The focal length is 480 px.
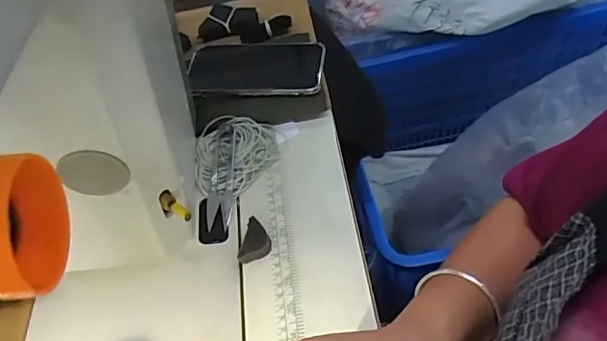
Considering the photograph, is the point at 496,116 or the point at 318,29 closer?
the point at 318,29

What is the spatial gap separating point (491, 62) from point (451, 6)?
158mm

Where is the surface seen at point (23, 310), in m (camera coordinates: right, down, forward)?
(-0.239, 0.120, 0.410)

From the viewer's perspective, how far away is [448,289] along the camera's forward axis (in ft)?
1.084

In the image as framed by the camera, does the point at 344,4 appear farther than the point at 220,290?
Yes

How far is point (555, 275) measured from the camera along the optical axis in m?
0.262

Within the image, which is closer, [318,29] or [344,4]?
[318,29]

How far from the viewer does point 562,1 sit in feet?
2.599

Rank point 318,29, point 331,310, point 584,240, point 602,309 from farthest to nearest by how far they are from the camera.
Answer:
point 318,29 > point 331,310 > point 584,240 > point 602,309

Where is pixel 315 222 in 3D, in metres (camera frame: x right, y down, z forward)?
(0.012, 0.051, 0.461)

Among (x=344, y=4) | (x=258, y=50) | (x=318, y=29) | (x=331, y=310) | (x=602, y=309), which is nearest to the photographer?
(x=602, y=309)

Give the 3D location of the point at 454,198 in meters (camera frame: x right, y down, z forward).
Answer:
(0.208, 0.039, 0.660)

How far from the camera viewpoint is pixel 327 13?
95.9cm

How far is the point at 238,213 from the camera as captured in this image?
0.482 metres

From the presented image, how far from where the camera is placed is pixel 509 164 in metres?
0.709

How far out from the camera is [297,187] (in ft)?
1.609

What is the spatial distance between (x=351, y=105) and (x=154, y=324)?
1.885 feet

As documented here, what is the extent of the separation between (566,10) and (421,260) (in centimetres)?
56.2

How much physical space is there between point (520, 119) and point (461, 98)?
201 mm

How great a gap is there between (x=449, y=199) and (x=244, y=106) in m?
0.323

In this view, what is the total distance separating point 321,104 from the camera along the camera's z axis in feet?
1.756

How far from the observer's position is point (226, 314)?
1.341 ft

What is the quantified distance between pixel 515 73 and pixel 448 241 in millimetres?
496
